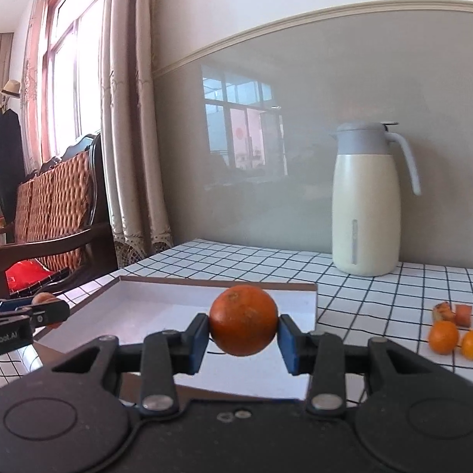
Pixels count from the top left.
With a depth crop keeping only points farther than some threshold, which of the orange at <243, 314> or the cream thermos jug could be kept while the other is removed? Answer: the cream thermos jug
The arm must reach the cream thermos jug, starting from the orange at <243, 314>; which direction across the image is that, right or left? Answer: right
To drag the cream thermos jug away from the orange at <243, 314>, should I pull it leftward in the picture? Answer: no
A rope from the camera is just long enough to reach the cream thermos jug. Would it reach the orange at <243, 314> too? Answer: yes
